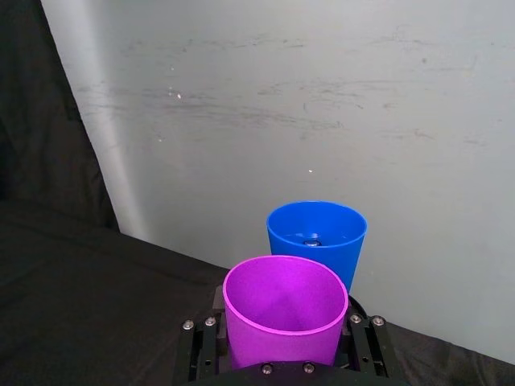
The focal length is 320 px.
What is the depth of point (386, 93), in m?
0.513
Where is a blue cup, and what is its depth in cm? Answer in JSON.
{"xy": [324, 232], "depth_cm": 22.7}
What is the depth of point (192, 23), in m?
0.636
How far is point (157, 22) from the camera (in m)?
0.674
